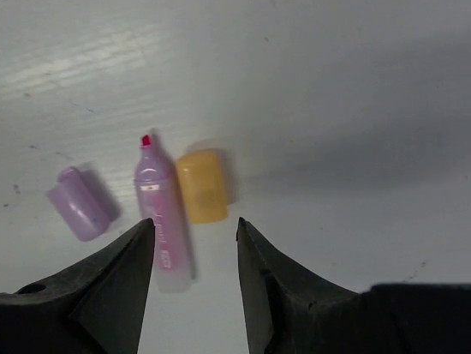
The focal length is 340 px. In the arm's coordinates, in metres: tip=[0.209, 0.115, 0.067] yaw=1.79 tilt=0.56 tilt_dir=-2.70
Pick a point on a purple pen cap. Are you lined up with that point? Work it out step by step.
Purple pen cap: at (71, 197)
Where the gripper would land: (208, 195)
Error right in the image ≈ -0.083 m
Error up in the image ≈ -0.006 m
Image right, in the arm's axes = (cos(yaw), sin(yaw)) = (cos(1.79), sin(1.79)) = (-0.217, 0.976)
Image up, in the arm's axes = (-sin(yaw), cos(yaw)) = (-0.976, -0.217)
Move = error right × image right + error up × image up = -0.083 × (-0.217, 0.976) + (-0.006) × (-0.976, -0.217) = (0.024, -0.080) m
Target = tip + move = (0.209, 0.115) + (0.024, -0.080) = (0.233, 0.035) m
Distance to move = √(0.024² + (-0.080)²) = 0.084 m
Lined up (within 0.02 m)? 0.084 ≥ 0.02, so no
